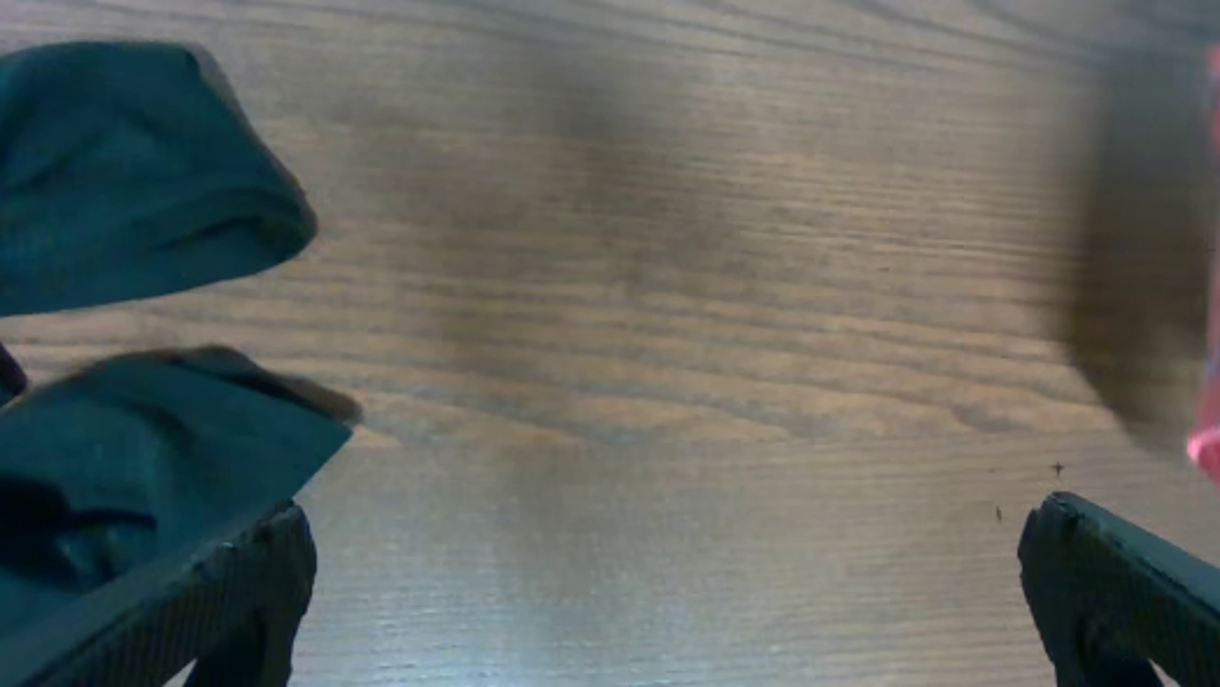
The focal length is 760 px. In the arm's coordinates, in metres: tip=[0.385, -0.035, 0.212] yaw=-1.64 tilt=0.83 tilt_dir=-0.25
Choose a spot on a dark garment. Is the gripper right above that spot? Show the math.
Dark garment: at (110, 196)
Spot straight below the gripper: (560, 543)
Error right in the image ≈ -0.181 m
Error up in the image ≈ 0.122 m
Image right, in the arm's axes = (cos(yaw), sin(yaw)) = (cos(-1.64), sin(-1.64)) = (-0.069, -0.998)
Image up, in the arm's axes = (-sin(yaw), cos(yaw)) = (0.998, -0.069)
Move = error right × image right + error up × image up = -0.181 × (-0.069, -0.998) + 0.122 × (0.998, -0.069) = (0.134, 0.172) m
Goal = tip + move = (0.385, -0.035) + (0.134, 0.172) = (0.519, 0.137) m
Length of the move = √(0.134² + 0.172²) = 0.218 m
Lined up (within 0.02 m)? 0.218 ≥ 0.02, so no
